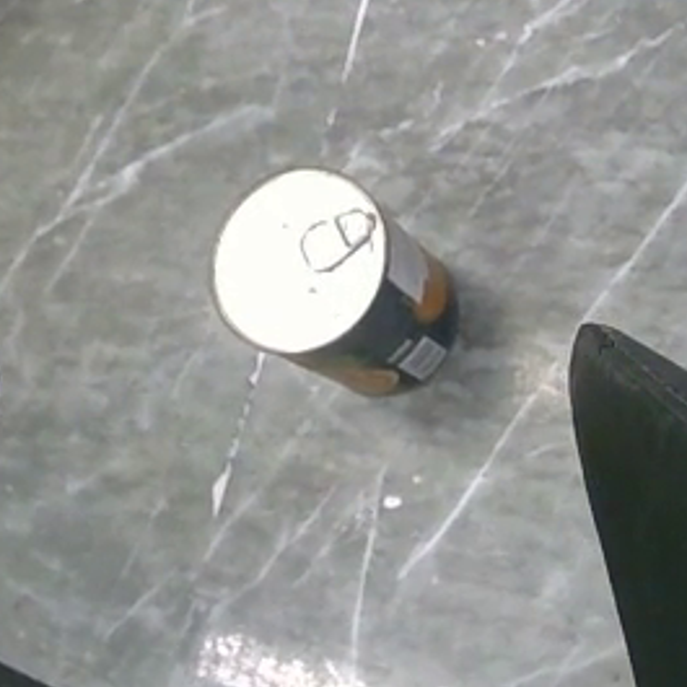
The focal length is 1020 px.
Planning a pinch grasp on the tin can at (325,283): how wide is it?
6.8 centimetres.
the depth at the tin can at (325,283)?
38.5 centimetres.
